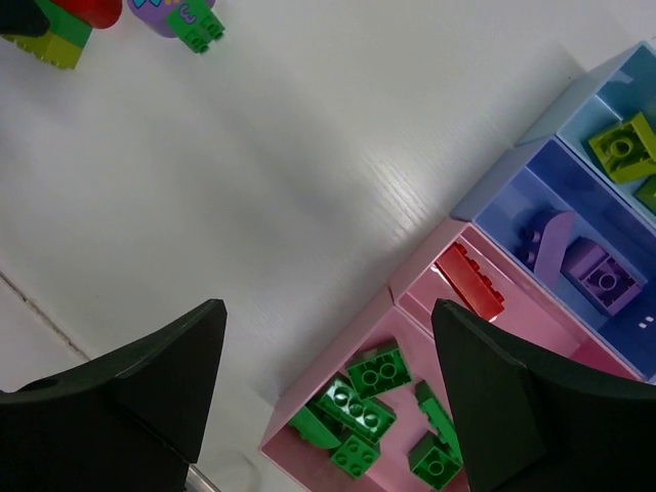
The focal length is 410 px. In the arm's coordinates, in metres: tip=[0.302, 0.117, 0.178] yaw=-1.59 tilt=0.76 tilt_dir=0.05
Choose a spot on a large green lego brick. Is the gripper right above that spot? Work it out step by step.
Large green lego brick: at (379, 369)
Where the gripper would land: (344, 253)
Offset right in the image ≈ 0.029 m
Offset up in the image ≈ -0.092 m
Image right, in the arm's axes = (cos(yaw), sin(yaw)) = (cos(-1.59), sin(-1.59)) = (-0.019, -1.000)
Image up, in the arm's axes = (-sin(yaw), cos(yaw)) = (1.000, -0.019)
Move = offset right * image right + offset up * image up = 0.029 * (-0.019, -1.000) + (-0.092) * (1.000, -0.019) = (-0.093, -0.027) m
New position = tip + move = (0.302, 0.117) + (-0.093, -0.027) = (0.209, 0.090) m
Distance to move = sqrt((-0.093)^2 + (-0.027)^2) = 0.097 m
Lined up (within 0.02 m)? 0.097 >= 0.02, so no
